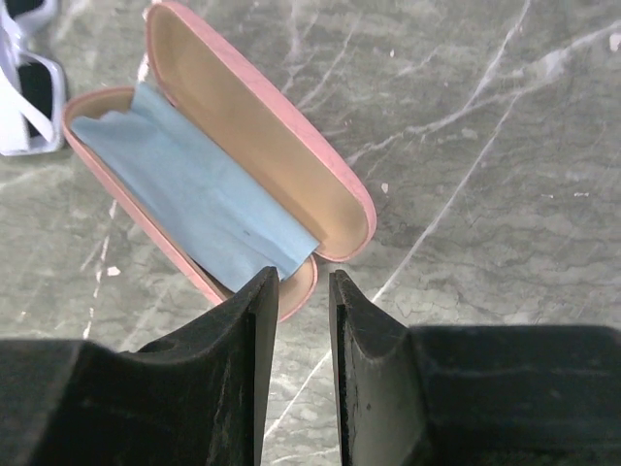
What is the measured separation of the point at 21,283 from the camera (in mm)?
252

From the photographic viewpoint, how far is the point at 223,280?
0.190 metres

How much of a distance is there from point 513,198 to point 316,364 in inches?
5.74

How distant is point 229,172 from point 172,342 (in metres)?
0.147

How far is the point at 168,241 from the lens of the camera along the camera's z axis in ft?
0.594

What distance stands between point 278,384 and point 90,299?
0.134 m

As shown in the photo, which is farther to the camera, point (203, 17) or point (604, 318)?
point (203, 17)

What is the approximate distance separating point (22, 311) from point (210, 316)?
236 millimetres

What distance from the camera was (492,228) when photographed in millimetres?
209

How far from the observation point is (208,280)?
0.592ft

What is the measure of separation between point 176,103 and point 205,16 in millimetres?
56

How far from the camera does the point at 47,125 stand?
0.726ft

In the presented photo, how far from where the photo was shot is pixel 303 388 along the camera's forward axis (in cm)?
22.7

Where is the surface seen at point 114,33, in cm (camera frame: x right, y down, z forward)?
(-12.8, -12.4, 23.7)

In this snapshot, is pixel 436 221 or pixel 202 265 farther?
pixel 436 221

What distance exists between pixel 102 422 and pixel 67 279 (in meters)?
0.255

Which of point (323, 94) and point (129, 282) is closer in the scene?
point (323, 94)

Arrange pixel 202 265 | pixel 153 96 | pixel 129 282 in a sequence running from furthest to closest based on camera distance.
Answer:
pixel 129 282 > pixel 153 96 > pixel 202 265

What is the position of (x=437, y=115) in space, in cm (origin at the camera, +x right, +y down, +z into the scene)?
(6.6, -6.4, 21.2)

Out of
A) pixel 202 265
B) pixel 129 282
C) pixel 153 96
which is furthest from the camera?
pixel 129 282

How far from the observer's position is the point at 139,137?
0.214m

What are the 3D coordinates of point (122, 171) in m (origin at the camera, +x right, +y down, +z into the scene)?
(-0.100, -0.030, 0.194)

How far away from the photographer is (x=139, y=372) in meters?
0.042
